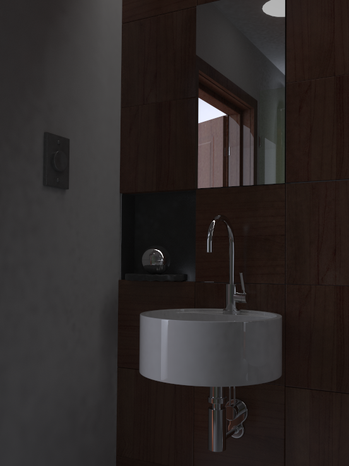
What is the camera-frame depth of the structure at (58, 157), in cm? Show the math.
Opposite edges: (57, 135), (55, 187)
Physical size across the view ≈ 16.3 cm
Size in pixels = sqrt((57 - 55)^2 + (187 - 135)^2) = 52 px
Focal length ≈ 560 px
Depth = focal length * physical size / size in pixels = 560 * 16.3 / 52 = 175.5 cm
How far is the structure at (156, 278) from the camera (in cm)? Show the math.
Opposite edges: (124, 277), (187, 277)
Physical size across the view ≈ 22.1 cm
Size in pixels = 187 - 124 = 63 px
Depth = focal length * physical size / size in pixels = 560 * 22.1 / 63 = 196.4 cm
